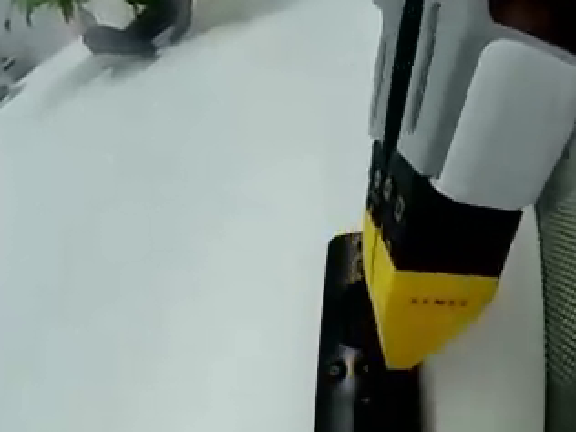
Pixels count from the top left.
Estimate how far the spot at pixel [360, 135] lies from the spot at pixel [130, 323] in the physical scene. Give it in millimetres.
Answer: 181 millimetres
I'm wondering how far the spot at pixel [363, 285] is from the spot at pixel [285, 161]. Give it in millimetres.
Answer: Roughly 118 millimetres in a straight line.
Estimate the distance between the camera and the spot at pixel [363, 285]. Give it in millimetres.
Answer: The spot at pixel [363, 285] sits about 153 millimetres away.
